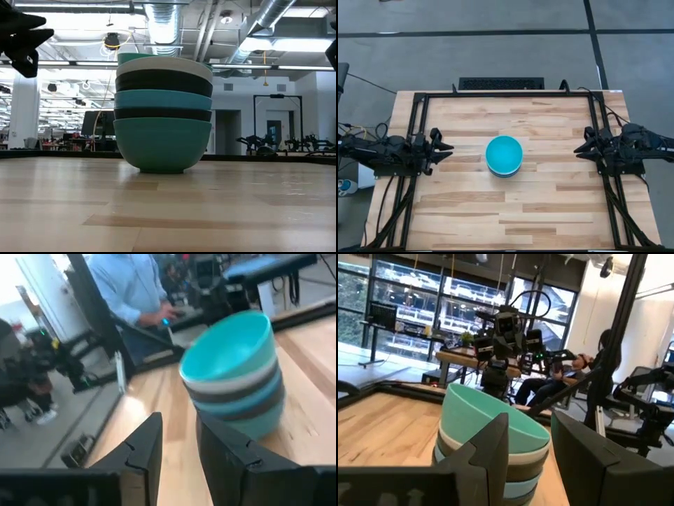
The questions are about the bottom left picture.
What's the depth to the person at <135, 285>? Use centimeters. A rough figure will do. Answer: ~125 centimeters
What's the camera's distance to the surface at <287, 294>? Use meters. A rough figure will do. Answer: ~1.48 meters
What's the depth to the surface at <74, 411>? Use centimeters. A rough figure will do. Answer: ~276 centimeters
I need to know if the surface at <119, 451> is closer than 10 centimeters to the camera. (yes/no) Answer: yes
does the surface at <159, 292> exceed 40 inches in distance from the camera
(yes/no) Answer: yes
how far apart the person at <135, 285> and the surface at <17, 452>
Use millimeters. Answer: ~2287 millimeters
